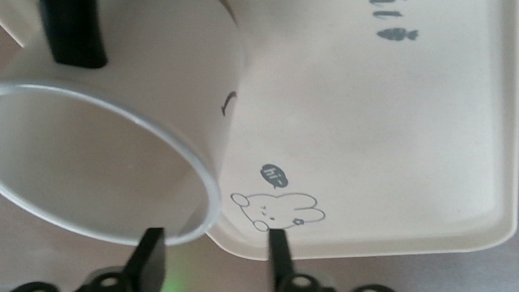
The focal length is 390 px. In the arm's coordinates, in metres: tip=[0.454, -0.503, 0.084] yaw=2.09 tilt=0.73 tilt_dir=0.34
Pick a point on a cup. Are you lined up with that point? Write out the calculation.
Cup: at (100, 129)
Going straight down, the gripper lands at: (243, 114)
Gap right in the picture ~ -0.061 m
Gap up in the picture ~ 0.027 m (measured in the arm's xy plane; from this camera angle, the point appears below the landing spot)
Picture right, in the arm's axes = (cos(yaw), sin(yaw)) = (cos(2.09), sin(2.09)) = (-0.496, 0.868)
Picture up, in the arm's axes = (-sin(yaw), cos(yaw)) = (-0.868, -0.496)
Move = gap right * picture right + gap up * picture up = -0.061 * (-0.496, 0.868) + 0.027 * (-0.868, -0.496) = (0.007, -0.066) m
Target = tip + move = (0.454, -0.503) + (0.007, -0.066) = (0.461, -0.569) m
Distance to move = sqrt(0.007**2 + (-0.066)**2) = 0.066 m
Lined up (within 0.02 m)? 0.066 >= 0.02, so no
